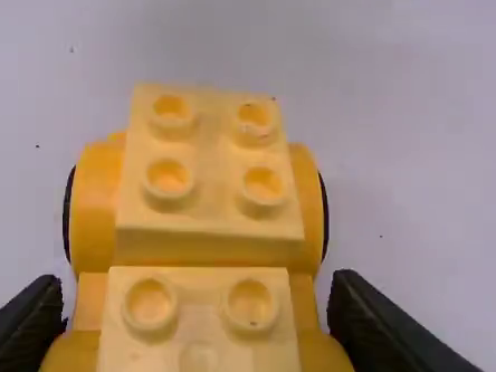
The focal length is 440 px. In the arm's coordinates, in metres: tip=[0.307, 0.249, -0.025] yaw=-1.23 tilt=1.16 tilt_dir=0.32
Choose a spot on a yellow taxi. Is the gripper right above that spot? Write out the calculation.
Yellow taxi: pixel (208, 172)
Going straight down, the gripper lands at: (201, 298)
Gap right in the image ≈ 0.001 m
Gap up in the image ≈ 0.014 m
Image right, in the arm's axes = (cos(yaw), sin(yaw)) = (cos(-1.23), sin(-1.23)) = (0.334, -0.942)
Image up, in the arm's axes = (-sin(yaw), cos(yaw)) = (0.942, 0.334)
Move = gap right × image right + gap up × image up = 0.001 × (0.334, -0.942) + 0.014 × (0.942, 0.334) = (0.014, 0.004) m
New position = tip + move = (0.307, 0.249) + (0.014, 0.004) = (0.321, 0.253) m
Distance to move = √(0.014² + 0.004²) = 0.015 m
Lined up (within 0.02 m)? 0.015 < 0.02, so yes
